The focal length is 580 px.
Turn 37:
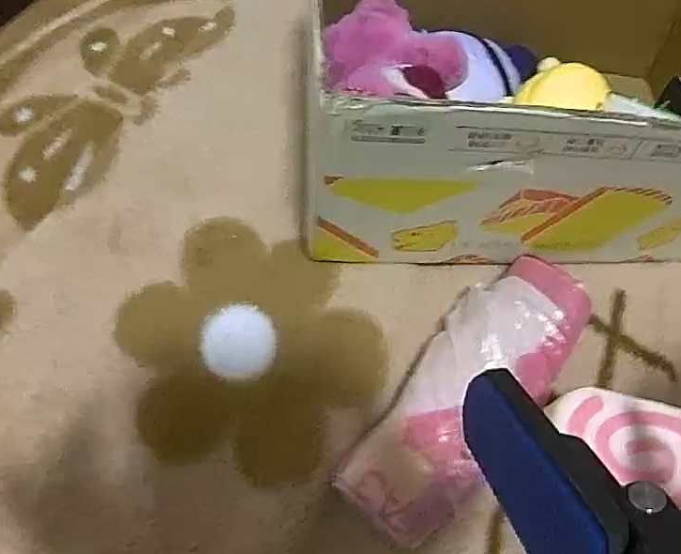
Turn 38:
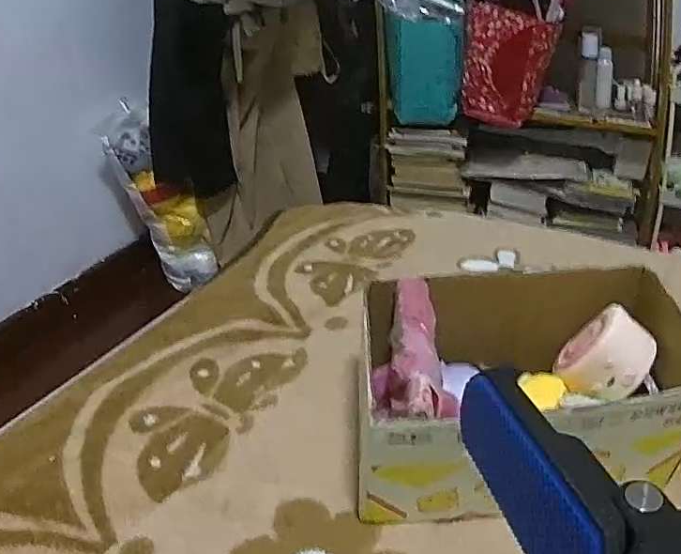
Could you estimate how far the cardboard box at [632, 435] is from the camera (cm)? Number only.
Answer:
33.8
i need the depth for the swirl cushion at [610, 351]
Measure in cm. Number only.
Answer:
39.6
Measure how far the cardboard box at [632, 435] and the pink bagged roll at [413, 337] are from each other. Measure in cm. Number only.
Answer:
16.6
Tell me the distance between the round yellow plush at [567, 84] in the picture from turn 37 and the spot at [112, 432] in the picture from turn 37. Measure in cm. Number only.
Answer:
26.0
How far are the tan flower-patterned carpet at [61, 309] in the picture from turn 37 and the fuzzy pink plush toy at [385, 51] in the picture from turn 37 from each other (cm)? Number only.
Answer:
18.5
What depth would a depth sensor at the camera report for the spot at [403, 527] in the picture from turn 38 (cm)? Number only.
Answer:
37.6
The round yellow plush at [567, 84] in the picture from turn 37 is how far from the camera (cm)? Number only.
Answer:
25.9
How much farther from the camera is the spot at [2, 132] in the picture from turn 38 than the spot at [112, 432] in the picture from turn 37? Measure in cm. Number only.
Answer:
83.1
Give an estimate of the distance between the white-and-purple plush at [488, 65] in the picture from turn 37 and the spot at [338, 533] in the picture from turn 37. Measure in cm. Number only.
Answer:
22.4
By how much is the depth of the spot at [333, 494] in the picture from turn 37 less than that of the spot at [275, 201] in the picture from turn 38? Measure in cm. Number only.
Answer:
119.2
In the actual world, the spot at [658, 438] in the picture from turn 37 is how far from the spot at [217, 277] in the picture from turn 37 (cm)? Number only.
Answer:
20.2
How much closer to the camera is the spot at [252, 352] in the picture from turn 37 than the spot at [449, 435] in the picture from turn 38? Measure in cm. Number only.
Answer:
7.7
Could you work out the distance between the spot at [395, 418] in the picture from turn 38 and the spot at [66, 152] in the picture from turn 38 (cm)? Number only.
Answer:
115.9
